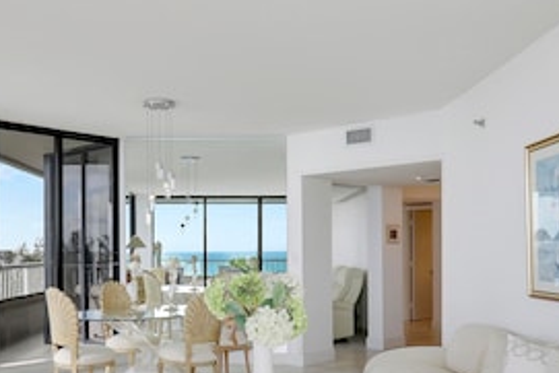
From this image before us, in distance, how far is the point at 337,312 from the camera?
8.38 metres

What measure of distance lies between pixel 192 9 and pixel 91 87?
1.77 m

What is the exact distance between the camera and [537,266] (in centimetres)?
391

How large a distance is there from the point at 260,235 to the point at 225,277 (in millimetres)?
10251

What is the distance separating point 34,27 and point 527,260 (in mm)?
3439

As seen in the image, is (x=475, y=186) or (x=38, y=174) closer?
(x=475, y=186)

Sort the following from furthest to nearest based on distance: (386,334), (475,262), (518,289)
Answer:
(386,334) → (475,262) → (518,289)

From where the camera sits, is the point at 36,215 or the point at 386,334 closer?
the point at 36,215

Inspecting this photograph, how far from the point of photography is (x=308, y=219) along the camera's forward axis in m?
6.95

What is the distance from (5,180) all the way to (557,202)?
5.12 m

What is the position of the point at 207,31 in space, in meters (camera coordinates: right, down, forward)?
(-0.47, -0.92, 3.70)

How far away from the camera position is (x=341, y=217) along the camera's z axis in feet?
32.4

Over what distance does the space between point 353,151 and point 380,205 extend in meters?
1.70

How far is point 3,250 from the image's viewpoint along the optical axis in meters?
6.41

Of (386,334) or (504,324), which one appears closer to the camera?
(504,324)

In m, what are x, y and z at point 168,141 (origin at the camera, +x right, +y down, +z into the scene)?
(-1.38, -0.53, 7.10)

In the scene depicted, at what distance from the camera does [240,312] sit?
113 inches

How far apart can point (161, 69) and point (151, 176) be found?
579 centimetres

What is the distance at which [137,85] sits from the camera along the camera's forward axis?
4.78m

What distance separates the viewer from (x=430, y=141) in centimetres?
604

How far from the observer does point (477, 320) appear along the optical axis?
4882 mm

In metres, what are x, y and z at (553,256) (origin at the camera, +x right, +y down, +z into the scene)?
(1.58, 0.44, 3.73)

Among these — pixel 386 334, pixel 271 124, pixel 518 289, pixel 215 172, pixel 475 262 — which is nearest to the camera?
pixel 518 289
